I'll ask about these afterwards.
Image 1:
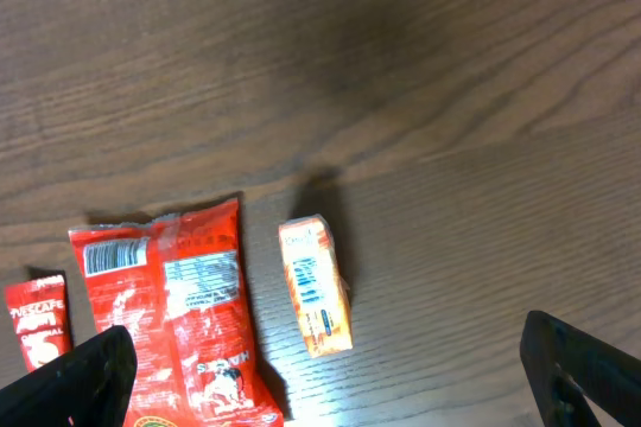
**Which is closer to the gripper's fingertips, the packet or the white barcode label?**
the packet

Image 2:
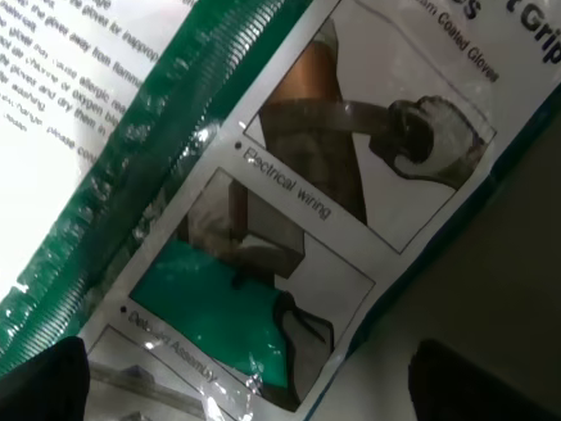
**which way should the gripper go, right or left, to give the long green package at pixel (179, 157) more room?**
right

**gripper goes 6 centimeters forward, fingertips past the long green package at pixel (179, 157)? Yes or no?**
yes

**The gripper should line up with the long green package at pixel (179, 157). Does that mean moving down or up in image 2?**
up

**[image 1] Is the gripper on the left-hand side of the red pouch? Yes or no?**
no

